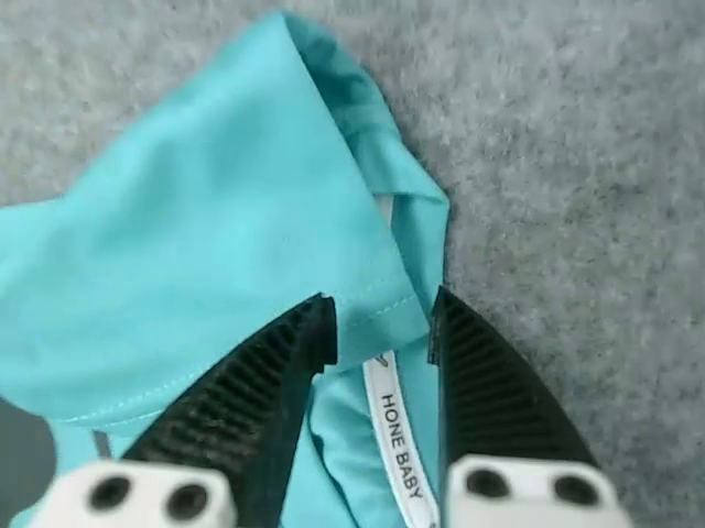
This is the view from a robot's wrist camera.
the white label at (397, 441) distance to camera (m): 0.141
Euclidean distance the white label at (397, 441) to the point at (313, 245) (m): 0.060
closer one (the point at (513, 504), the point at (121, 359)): point at (513, 504)
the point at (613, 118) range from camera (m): 0.135
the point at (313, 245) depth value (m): 0.140
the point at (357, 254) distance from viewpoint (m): 0.138
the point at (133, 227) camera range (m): 0.145
